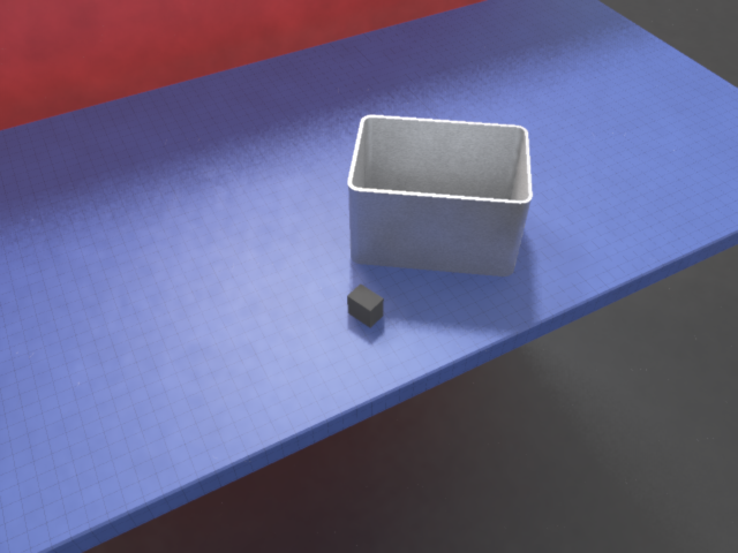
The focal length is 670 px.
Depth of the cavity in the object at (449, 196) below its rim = 10 centimetres
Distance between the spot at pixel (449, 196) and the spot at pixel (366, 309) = 13 centimetres
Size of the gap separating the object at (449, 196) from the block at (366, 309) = 5 centimetres
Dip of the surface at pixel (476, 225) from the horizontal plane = 90°
